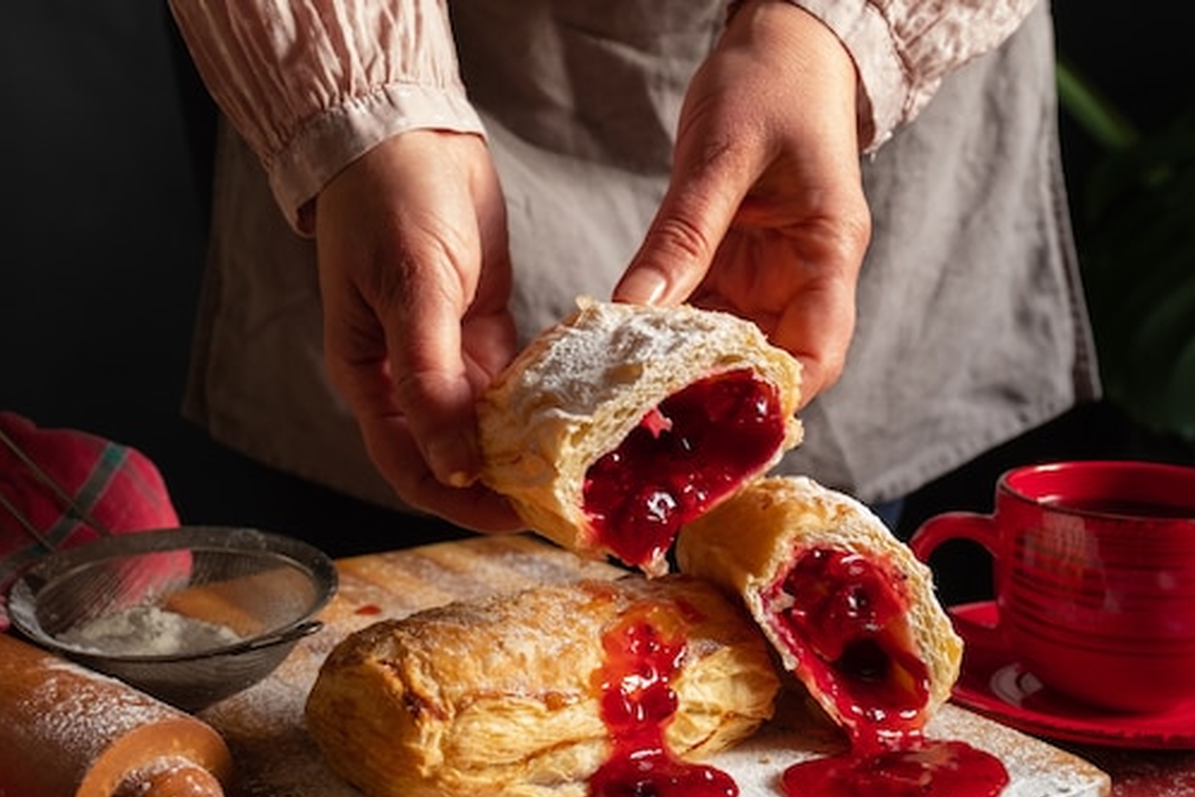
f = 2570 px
Operator: The metal sieve at pixel (157, 589) — depth? [cm] Format: JSON
Robot: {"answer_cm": 98.6}
Operator: Could you tell me how far apart the baked pastry loaf at pixel (526, 692) and the red cup at pixel (1119, 577) really are? [cm] Format: JSON
Robot: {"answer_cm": 20.7}
